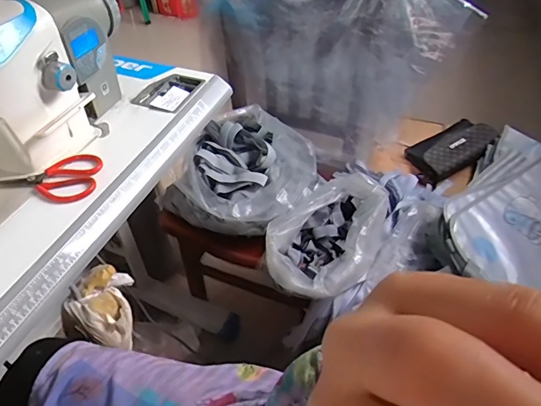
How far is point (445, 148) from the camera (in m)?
1.08
